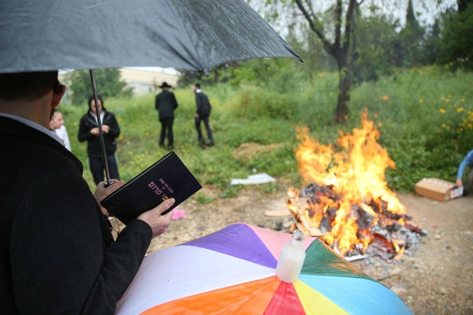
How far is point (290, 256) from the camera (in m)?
1.28
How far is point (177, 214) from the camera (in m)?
5.34
